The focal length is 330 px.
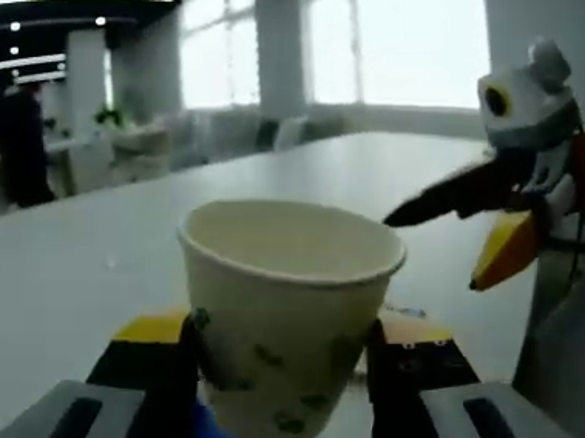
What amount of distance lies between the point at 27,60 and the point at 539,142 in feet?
22.693

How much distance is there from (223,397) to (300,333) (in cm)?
4.6

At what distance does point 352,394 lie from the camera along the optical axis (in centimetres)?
28.0

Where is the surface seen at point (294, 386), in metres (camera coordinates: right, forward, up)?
(0.001, 0.090, -0.051)

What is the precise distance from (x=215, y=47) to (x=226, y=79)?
19.44 inches

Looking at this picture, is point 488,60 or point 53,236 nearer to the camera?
point 53,236

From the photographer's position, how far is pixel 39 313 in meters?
0.362

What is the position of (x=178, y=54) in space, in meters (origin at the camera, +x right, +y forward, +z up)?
(-1.717, 4.251, 2.428)

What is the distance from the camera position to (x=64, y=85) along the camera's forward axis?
4.531 m

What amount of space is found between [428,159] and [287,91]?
223.7 centimetres

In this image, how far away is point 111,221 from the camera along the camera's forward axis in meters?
0.727

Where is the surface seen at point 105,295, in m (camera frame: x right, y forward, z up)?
(-0.279, 0.430, -0.124)

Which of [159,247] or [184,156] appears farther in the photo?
[184,156]

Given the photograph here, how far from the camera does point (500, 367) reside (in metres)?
0.272

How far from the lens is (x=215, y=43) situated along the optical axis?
12.011 ft

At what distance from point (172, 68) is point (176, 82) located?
0.889 ft

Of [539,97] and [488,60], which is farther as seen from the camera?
[488,60]

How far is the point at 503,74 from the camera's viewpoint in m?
0.186

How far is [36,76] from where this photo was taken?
417.1cm

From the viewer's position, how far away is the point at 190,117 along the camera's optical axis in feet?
9.079

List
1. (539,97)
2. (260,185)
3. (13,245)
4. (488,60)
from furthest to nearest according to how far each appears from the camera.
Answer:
(488,60) > (260,185) > (13,245) > (539,97)

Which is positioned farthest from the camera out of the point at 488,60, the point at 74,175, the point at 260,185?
the point at 74,175

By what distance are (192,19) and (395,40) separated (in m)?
3.077
